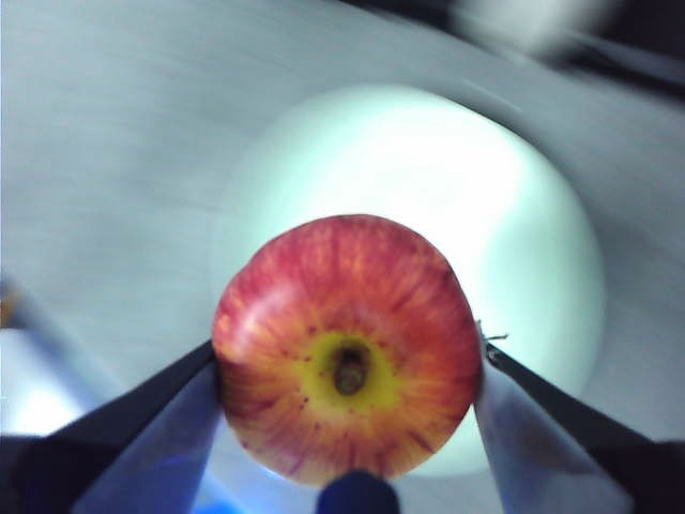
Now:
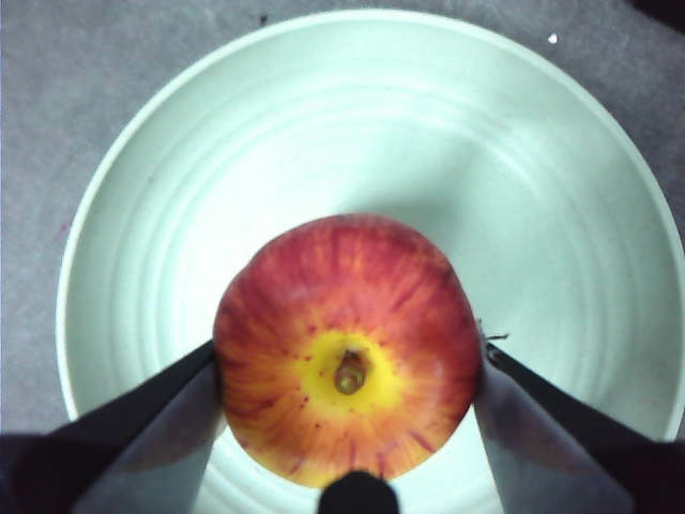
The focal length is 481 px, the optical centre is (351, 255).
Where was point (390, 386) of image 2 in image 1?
moved
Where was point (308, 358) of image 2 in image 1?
moved
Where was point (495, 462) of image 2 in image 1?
on the gripper
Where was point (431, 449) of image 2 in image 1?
moved
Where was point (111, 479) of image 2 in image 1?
on the gripper
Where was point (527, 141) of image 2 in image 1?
[488, 164]
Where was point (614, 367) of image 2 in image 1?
[557, 302]
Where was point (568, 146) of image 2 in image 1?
[511, 164]
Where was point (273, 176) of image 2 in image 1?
[346, 200]
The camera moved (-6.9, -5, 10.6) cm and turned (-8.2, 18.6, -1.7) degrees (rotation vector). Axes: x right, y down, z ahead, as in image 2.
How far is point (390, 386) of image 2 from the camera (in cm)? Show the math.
Match in image 1: it moved, so can't triangulate
Depth ≈ 10.5 cm
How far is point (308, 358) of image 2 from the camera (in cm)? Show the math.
Match in image 1: it moved, so can't triangulate
Depth ≈ 10.4 cm
